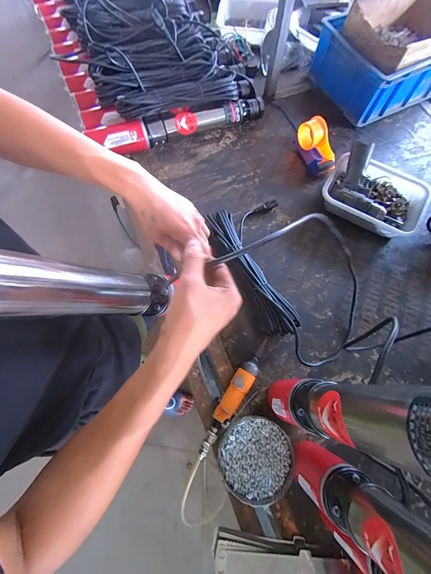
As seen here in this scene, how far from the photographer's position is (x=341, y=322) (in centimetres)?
60.9

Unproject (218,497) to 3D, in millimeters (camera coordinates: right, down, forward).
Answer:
(14, 909, 1096)

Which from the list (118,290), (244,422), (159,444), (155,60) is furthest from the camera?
(159,444)

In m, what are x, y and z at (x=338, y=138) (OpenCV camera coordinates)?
(0.390, -0.473, 0.811)

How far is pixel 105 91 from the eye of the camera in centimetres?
69.2

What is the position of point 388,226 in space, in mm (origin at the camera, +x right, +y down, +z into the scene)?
(431, -151, 635)

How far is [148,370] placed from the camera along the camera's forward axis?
0.873ft

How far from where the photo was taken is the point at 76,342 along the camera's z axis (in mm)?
346

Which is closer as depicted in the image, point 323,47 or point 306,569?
point 306,569

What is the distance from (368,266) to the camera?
664mm

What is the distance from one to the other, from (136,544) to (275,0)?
2306 millimetres

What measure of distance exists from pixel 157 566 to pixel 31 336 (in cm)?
145.3

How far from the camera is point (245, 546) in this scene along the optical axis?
1.471ft

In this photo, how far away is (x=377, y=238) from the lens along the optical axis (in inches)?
27.26

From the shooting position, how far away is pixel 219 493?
1.097m

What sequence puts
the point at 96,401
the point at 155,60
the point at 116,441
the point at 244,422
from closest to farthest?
1. the point at 116,441
2. the point at 96,401
3. the point at 244,422
4. the point at 155,60

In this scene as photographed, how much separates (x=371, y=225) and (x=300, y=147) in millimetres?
326

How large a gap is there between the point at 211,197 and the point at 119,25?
0.643m

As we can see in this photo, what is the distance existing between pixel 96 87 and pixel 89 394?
2.602 feet

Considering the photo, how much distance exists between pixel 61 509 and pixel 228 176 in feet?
2.486

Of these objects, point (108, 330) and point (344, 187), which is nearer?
point (108, 330)

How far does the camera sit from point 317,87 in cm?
86.1
